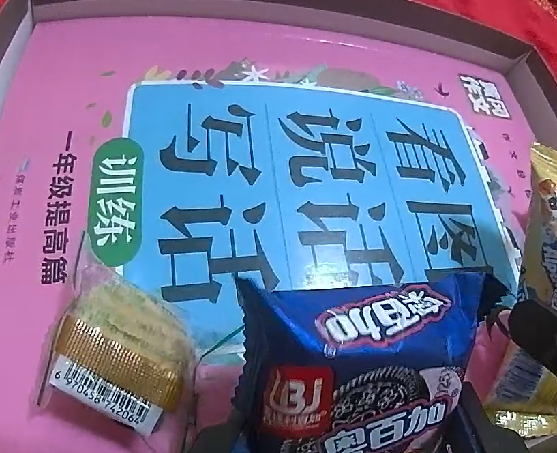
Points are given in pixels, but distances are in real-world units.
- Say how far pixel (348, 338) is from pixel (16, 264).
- 113 millimeters
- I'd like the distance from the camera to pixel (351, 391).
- 81 millimeters
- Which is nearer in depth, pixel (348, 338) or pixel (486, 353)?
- pixel (348, 338)
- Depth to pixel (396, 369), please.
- 83 millimeters
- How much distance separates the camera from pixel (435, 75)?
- 221 millimeters
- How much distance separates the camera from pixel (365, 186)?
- 171 millimeters
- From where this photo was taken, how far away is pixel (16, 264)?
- 123 millimeters
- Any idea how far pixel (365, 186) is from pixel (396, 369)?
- 100 millimeters
